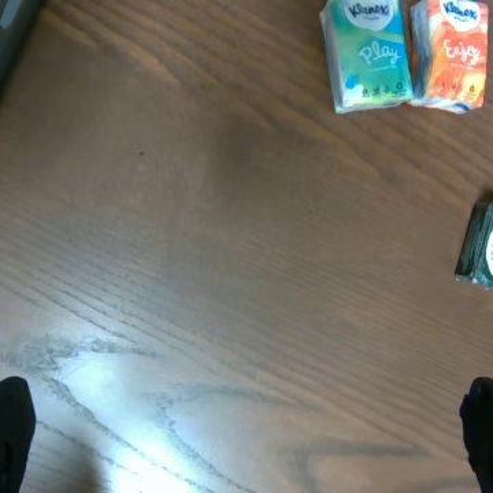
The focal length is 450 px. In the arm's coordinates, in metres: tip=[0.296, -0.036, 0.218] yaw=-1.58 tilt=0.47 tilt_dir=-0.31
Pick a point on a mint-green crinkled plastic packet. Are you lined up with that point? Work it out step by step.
Mint-green crinkled plastic packet: at (364, 26)
Where the gripper would land: (196, 290)
Gap right in the image ≈ 0.110 m
Gap up in the image ≈ 0.182 m
Image right, in the arm's axes = (cos(yaw), sin(yaw)) = (cos(-1.58), sin(-1.58)) = (-0.009, -1.000)
Image up, in the arm's axes = (-sin(yaw), cos(yaw)) = (1.000, -0.009)
Move = gap right × image right + gap up × image up = 0.110 × (-0.009, -1.000) + 0.182 × (1.000, -0.009) = (0.181, -0.112) m
New position = tip + move = (0.296, -0.036) + (0.181, -0.112) = (0.477, -0.148) m
Distance to move = √(0.181² + (-0.112)²) = 0.213 m
Lined up (within 0.02 m)? 0.213 ≥ 0.02, so no
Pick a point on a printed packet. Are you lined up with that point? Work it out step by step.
Printed packet: at (449, 21)
Where the gripper would land: (196, 290)
Gap right in the image ≈ 0.169 m
Gap up in the image ≈ 0.189 m
Image right, in the arm's axes = (cos(yaw), sin(yaw)) = (cos(-1.58), sin(-1.58)) = (-0.009, -1.000)
Image up, in the arm's axes = (-sin(yaw), cos(yaw)) = (1.000, -0.009)
Move = gap right × image right + gap up × image up = 0.169 × (-0.009, -1.000) + 0.189 × (1.000, -0.009) = (0.187, -0.171) m
New position = tip + move = (0.296, -0.036) + (0.187, -0.171) = (0.483, -0.207) m
Distance to move = √(0.187² + (-0.171)²) = 0.253 m
Lined up (within 0.02 m)? 0.253 ≥ 0.02, so no
